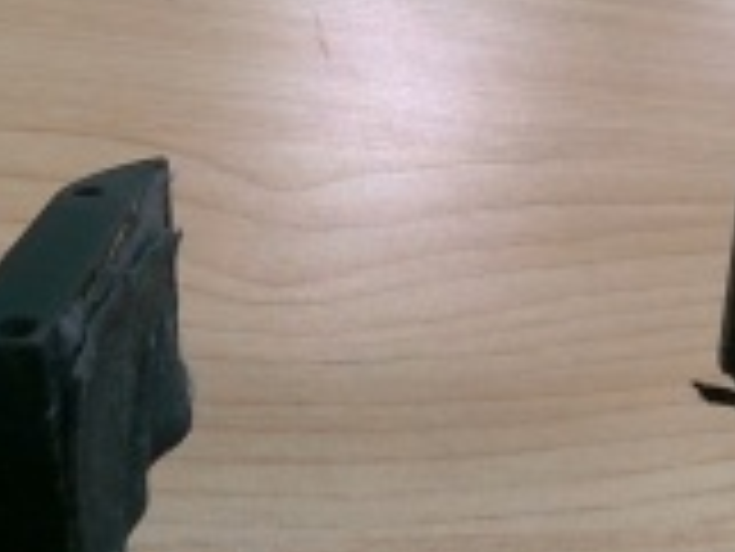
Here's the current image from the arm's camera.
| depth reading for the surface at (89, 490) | 0.074 meters. |
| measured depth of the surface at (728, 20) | 0.278 meters. |
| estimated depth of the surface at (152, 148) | 0.187 meters. |
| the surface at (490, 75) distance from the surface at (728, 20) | 0.091 meters. |
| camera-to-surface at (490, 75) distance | 0.231 meters. |
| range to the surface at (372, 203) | 0.189 meters. |
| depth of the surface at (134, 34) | 0.212 meters. |
